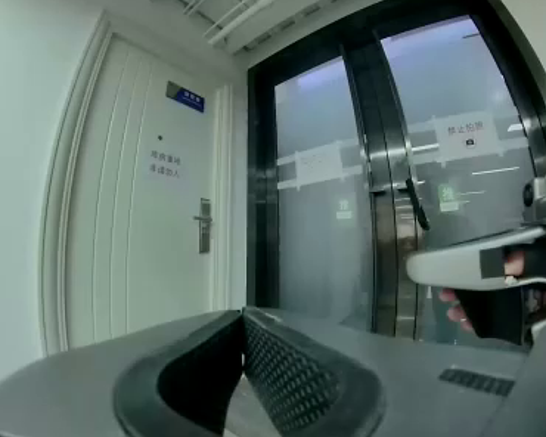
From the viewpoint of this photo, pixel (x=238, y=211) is 1.53 metres away.
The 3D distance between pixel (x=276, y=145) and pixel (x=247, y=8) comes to 1.06 metres.
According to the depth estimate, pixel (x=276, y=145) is 1.66 metres from the camera.
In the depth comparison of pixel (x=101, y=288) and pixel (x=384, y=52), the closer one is pixel (x=101, y=288).
